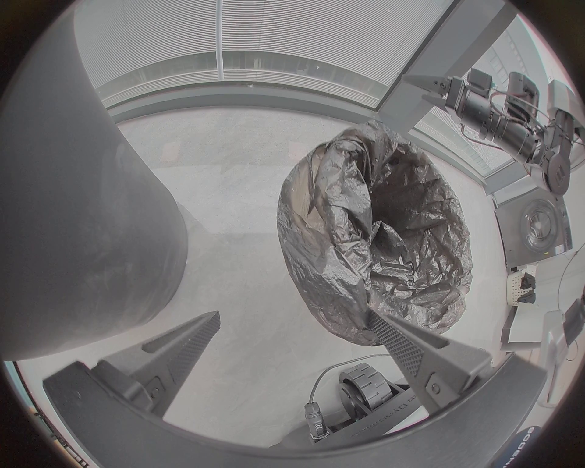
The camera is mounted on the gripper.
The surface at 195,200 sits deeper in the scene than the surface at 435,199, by 139 millimeters.
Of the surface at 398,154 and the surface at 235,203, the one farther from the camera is the surface at 235,203.
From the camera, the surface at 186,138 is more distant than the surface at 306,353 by 61 millimeters.
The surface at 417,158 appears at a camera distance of 168 millimeters.
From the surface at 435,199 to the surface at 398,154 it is 95 millimeters.
